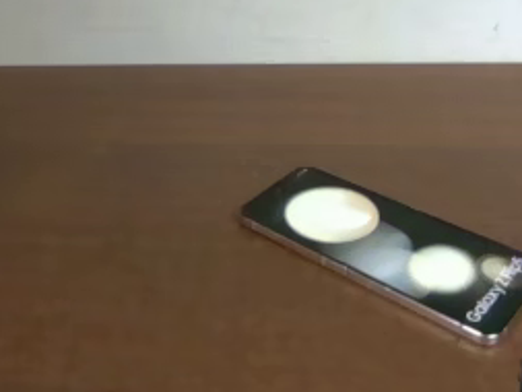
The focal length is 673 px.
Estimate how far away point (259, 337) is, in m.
0.34
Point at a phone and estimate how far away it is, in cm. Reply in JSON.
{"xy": [392, 252], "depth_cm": 37.8}
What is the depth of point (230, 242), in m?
0.41
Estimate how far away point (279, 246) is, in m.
0.40
